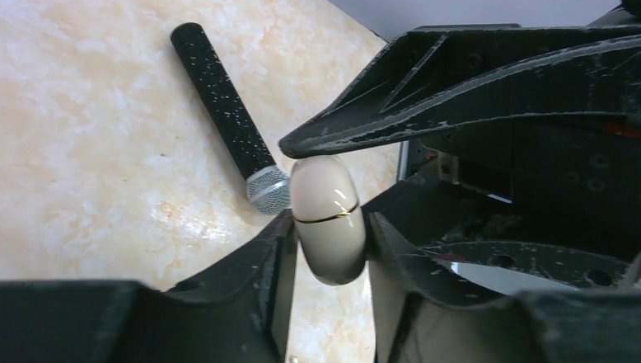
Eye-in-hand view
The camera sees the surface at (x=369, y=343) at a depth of 425 mm.
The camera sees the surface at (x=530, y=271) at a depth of 141 mm.
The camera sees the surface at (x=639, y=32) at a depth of 97 mm.
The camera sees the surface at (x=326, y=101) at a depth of 514 mm.
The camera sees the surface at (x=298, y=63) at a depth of 509 mm.
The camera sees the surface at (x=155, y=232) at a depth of 343 mm.
